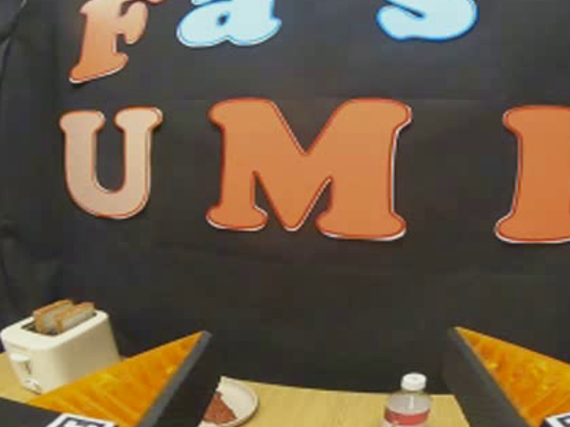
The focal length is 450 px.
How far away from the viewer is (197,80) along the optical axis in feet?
2.526

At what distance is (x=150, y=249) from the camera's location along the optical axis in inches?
33.03

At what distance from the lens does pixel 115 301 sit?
88.2cm

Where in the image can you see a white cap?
(414,383)

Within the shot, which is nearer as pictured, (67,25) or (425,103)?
(425,103)

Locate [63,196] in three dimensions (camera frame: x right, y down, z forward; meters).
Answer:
(-0.498, -0.036, 0.925)

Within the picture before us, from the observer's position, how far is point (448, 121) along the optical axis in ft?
2.124

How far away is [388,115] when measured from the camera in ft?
2.202

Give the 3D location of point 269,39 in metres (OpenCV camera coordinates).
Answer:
(-0.031, -0.345, 0.722)

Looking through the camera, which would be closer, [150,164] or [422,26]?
[422,26]

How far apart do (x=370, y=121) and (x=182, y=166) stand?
346mm

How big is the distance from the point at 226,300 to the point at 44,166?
55.9 cm

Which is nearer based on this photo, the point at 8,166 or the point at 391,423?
the point at 391,423

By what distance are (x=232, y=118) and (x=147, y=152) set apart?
0.628 feet

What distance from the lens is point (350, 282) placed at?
2.356 ft

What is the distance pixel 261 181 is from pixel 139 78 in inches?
13.75

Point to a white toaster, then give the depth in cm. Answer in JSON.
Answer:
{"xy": [59, 346], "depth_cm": 62.6}

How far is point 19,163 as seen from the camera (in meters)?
0.945

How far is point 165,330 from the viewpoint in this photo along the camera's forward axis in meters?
0.842
